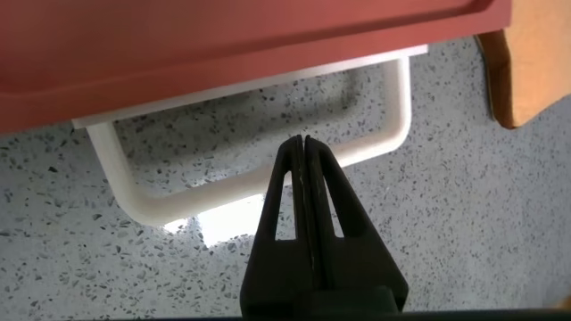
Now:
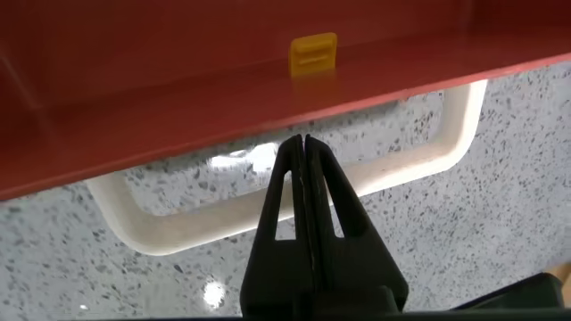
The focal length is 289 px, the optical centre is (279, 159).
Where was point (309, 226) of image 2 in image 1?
on the gripper
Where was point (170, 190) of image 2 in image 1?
[204, 302]
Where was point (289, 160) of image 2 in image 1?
on the gripper
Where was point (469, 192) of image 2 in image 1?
[433, 269]
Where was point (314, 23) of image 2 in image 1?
hidden
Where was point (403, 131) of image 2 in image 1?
hidden
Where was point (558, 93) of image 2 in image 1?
[480, 188]
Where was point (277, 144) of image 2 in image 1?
hidden
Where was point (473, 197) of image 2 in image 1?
[437, 272]
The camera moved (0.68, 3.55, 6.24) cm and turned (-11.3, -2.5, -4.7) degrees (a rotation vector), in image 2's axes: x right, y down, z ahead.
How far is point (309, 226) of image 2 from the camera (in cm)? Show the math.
In image 1: it moves with the camera, so can't triangulate
Estimated depth ≈ 8.1 cm
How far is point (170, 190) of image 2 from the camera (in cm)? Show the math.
In image 1: (204, 302)
Lens distortion: small
Without the rotation = (204, 302) rotated by (11.3, 2.5, 4.7) degrees = (214, 230)
Parallax in x = 214 − 170 = 44 px
Pixels from centre = 214 − 279 = -65 px
Depth = (focal length × move right − pixels from centre × move ahead) ÷ parallax = (289 × 0.68 − (-65) × 6.24) ÷ 44 = (196.52 − (-405.6)) ÷ 44 = 602.12 ÷ 44 = 13.7 cm
